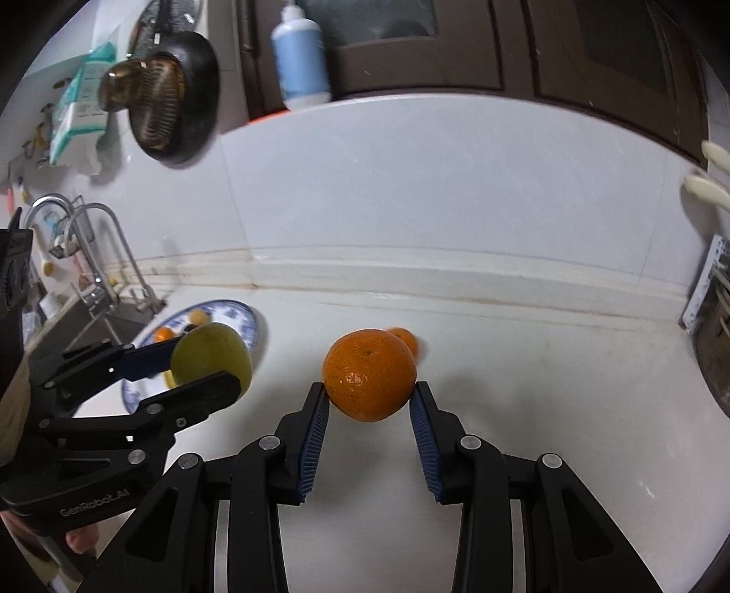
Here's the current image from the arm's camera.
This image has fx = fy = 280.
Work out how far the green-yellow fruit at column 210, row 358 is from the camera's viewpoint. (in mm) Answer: approx. 129mm
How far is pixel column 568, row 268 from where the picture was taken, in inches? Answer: approx. 11.1in
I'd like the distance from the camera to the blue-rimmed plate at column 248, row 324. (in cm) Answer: approx. 33.1cm
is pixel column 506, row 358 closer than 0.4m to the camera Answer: yes
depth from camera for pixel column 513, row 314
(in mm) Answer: approx. 313mm
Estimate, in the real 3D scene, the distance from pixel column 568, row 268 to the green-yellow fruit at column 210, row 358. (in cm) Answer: approx. 37.3cm
